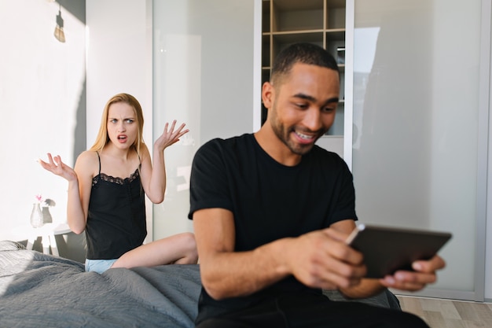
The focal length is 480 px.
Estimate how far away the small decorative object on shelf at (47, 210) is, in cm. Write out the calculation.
Opposite edges: (49, 198), (45, 224)
Real size ≈ 19.0 cm
Size in pixels = sqrt((49 - 45)^2 + (224 - 198)^2) = 26 px
Distance = focal length * real size / size in pixels = 480 * 19.0 / 26 = 350.8 cm
